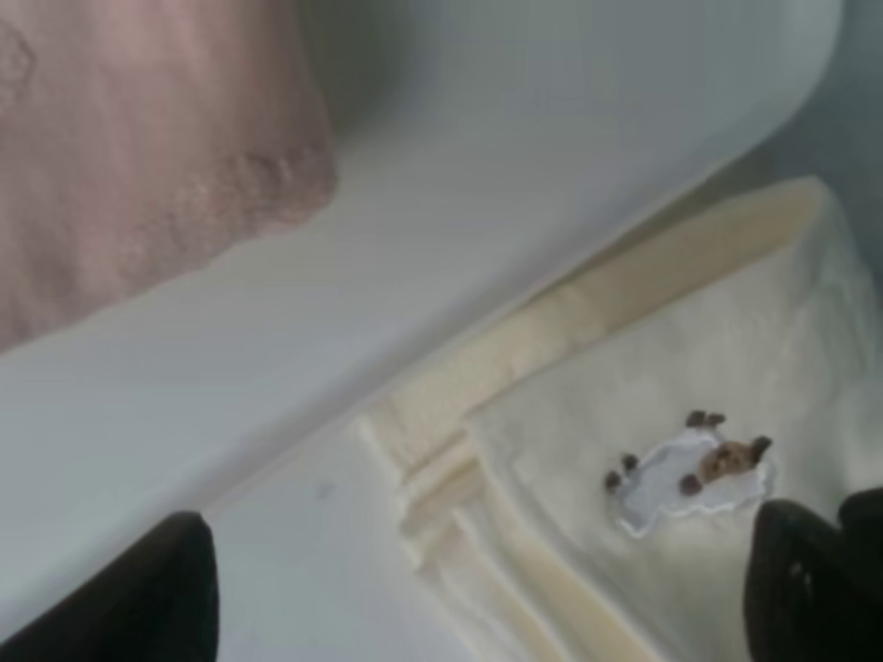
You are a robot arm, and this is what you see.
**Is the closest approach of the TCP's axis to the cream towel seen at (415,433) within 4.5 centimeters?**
Yes.

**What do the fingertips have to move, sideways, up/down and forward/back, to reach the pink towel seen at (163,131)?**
Left by 4.4 centimeters / up by 5.6 centimeters / forward by 2.0 centimeters.

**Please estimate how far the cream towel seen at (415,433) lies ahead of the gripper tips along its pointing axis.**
7.5 centimeters.

